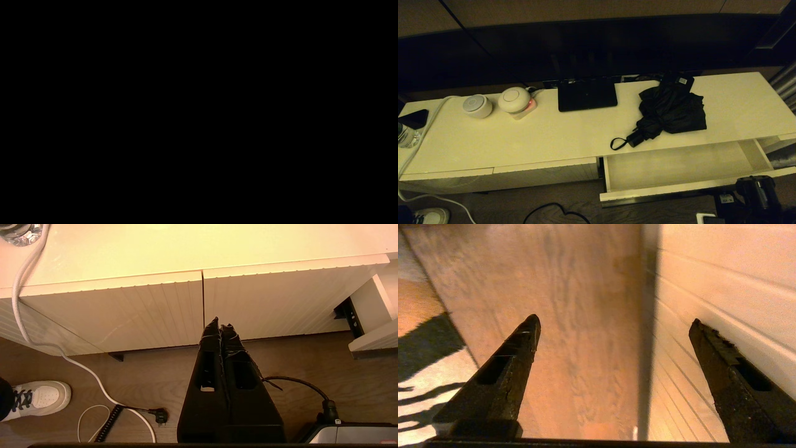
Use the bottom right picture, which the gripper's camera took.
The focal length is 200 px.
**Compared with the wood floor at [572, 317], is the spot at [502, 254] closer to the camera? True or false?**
true

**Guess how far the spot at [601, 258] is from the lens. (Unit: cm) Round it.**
Approximately 42 centimeters.

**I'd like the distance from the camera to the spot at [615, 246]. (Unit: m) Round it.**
Roughly 0.41 meters.

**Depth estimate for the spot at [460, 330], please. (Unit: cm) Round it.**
Maybe 44 centimeters.

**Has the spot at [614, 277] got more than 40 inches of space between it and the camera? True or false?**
false

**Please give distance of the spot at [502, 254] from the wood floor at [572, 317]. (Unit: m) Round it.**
It comes to 0.19 meters.

